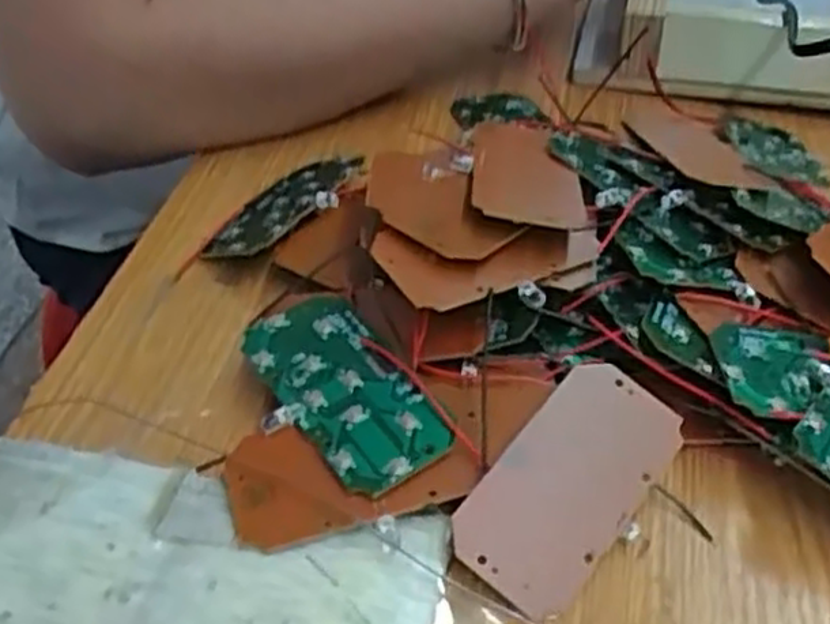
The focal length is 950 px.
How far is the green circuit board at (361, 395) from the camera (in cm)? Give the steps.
Opposite edges: (272, 312), (406, 479)
True size ≈ 6.5 cm
Size in the image = sqrt((406 - 272)^2 + (479 - 312)^2) = 214 px
Depth = focal length * true size / size in the image = 950 * 6.5 / 214 = 28.9 cm
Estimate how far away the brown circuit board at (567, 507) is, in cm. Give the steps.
Opposite edges: (639, 384), (488, 585)
True size ≈ 7.0 cm
Size in the image = sqrt((639 - 488)^2 + (585 - 384)^2) = 251 px
Depth = focal length * true size / size in the image = 950 * 7.0 / 251 = 26.5 cm
